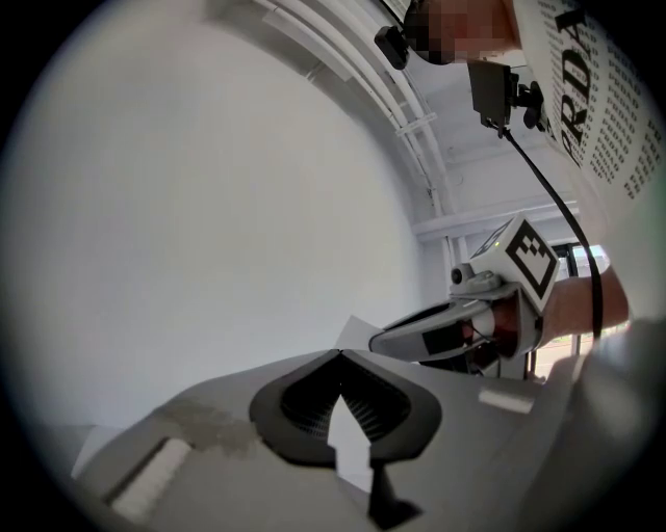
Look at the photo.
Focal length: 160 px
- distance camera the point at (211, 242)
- 38.3 centimetres.
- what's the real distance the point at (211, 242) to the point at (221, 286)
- 13.0 centimetres.
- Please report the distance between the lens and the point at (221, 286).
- 39.4 centimetres.
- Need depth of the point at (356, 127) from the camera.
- 107.6 centimetres.
